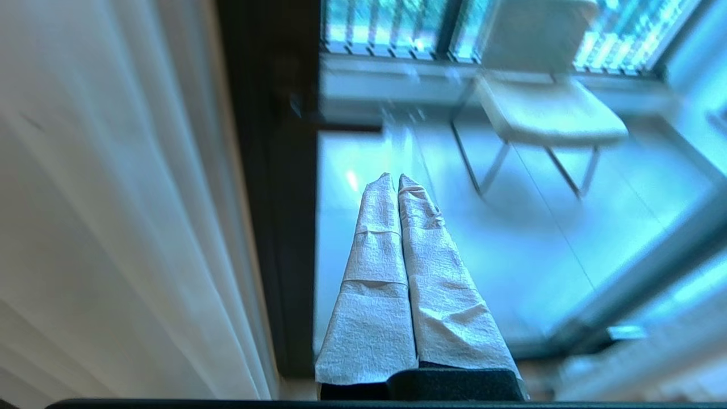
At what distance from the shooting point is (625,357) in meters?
0.939

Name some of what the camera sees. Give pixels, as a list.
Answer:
- curtain [113, 198]

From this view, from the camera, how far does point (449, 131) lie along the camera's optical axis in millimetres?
2051

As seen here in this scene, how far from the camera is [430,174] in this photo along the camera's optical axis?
6.089ft

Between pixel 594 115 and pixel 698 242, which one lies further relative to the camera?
pixel 594 115

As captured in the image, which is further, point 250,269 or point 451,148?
point 451,148

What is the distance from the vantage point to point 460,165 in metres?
1.908

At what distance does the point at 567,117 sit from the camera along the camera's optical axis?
5.250 ft

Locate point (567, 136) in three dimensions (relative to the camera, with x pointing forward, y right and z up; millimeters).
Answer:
(1516, 842, 321)

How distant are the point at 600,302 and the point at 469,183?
2.927 ft

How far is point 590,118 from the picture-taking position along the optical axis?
5.244 feet

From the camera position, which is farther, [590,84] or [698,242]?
[590,84]

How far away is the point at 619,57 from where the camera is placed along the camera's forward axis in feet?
6.694

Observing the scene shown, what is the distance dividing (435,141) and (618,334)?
1.234 meters

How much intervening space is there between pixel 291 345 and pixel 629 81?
230.8cm

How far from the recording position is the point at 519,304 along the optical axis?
1.466 m

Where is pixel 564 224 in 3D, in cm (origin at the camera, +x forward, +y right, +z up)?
(172.7, 94.0, -4.9)

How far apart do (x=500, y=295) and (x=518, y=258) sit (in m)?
0.216
